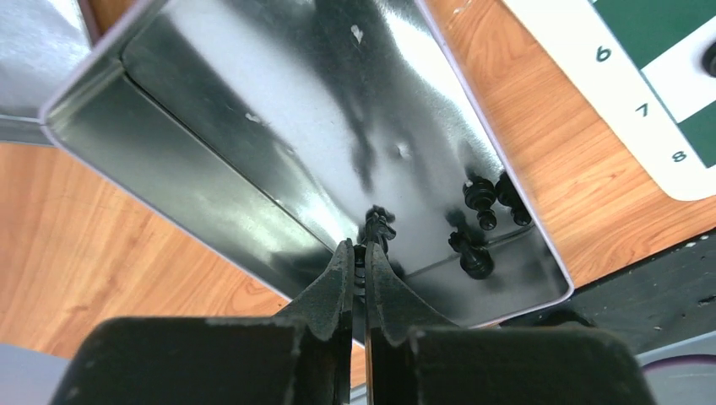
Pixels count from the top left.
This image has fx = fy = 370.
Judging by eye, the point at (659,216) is 0.201 meters from the camera.
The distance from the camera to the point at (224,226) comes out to 0.157 meters.
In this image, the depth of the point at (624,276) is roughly 0.239 meters.
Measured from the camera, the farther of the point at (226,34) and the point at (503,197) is the point at (503,197).
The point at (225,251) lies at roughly 0.151 meters from the camera.
